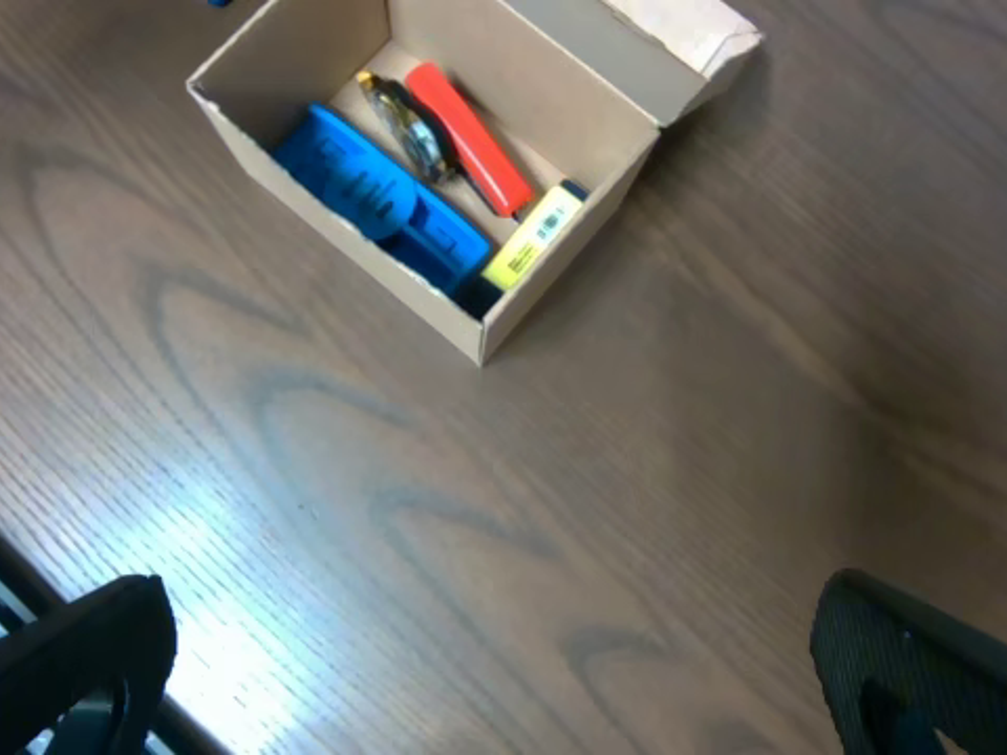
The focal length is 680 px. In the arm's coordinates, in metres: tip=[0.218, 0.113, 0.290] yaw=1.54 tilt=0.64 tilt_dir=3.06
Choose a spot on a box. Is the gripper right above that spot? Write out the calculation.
Box: at (580, 72)
Where the gripper would land: (466, 543)
Error right in the picture ≈ 0.052 m
Error up in the picture ≈ 0.232 m
Picture right, in the arm's axes = (cos(yaw), sin(yaw)) = (cos(1.54), sin(1.54)) = (0.031, 1.000)
Picture up, in the arm's axes = (-sin(yaw), cos(yaw)) = (-1.000, 0.031)
Move = error right × picture right + error up × picture up = 0.052 × (0.031, 1.000) + 0.232 × (-1.000, 0.031) = (-0.230, 0.059) m
New position = tip + move = (0.218, 0.113) + (-0.230, 0.059) = (-0.012, 0.172) m
Length of the move = √((-0.230)² + 0.059²) = 0.237 m
Lined up (within 0.02 m)? 0.237 ≥ 0.02, so no
